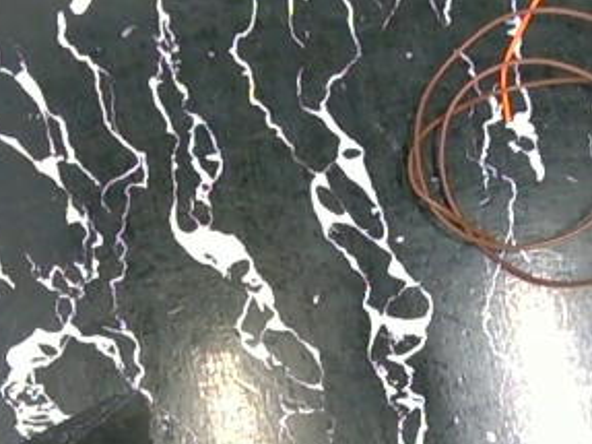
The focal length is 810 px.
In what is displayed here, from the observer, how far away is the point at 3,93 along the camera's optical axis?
332 mm

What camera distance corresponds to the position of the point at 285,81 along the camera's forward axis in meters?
0.319

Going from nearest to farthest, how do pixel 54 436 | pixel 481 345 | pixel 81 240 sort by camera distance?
pixel 54 436, pixel 481 345, pixel 81 240

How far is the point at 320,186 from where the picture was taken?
1.028 feet

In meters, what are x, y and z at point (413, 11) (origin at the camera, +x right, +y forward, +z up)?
(0.046, 0.316, 0.080)

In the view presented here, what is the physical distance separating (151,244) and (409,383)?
0.112m

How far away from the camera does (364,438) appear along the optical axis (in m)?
0.301

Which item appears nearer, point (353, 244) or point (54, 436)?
point (54, 436)

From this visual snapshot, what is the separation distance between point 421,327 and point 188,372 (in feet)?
0.299

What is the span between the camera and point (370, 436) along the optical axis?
0.987 ft

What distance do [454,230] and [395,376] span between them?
60 mm

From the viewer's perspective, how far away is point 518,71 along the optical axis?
1.015 feet

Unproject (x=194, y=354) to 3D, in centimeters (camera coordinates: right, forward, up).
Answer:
(-3.8, 31.2, -5.1)

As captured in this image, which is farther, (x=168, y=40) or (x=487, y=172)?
(x=168, y=40)

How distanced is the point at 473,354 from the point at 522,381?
0.022 meters

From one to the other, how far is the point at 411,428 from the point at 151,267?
0.385 feet

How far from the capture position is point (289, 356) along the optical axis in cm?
30.8

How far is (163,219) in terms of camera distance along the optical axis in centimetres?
31.9

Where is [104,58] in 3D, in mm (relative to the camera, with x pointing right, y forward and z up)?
(-72, 329, 61)

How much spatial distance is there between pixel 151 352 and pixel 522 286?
14.5 cm

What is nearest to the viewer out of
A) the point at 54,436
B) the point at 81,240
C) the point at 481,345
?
the point at 54,436

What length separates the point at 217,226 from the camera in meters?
0.317

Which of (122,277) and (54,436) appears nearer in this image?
(54,436)
